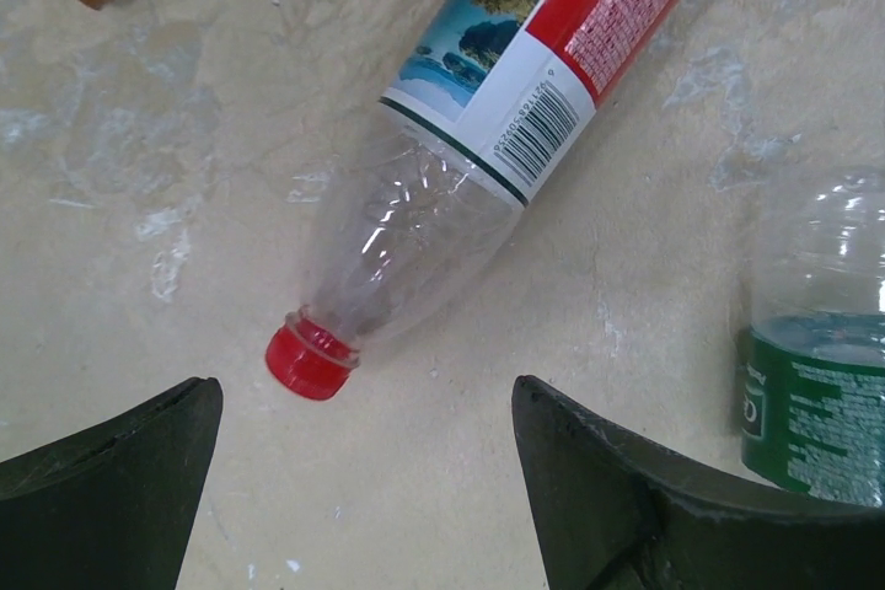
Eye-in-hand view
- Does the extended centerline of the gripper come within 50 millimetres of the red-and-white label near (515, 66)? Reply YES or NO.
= NO
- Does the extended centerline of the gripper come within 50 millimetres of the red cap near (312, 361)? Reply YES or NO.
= YES
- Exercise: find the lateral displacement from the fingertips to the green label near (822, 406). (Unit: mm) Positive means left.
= -151
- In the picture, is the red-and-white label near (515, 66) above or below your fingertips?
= above
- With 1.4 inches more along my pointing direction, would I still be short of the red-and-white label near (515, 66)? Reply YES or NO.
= YES
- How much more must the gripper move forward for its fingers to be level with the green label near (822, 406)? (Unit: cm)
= 0.9
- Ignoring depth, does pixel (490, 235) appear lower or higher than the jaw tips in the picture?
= higher
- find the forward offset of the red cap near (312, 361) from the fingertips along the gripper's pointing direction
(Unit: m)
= 0.028
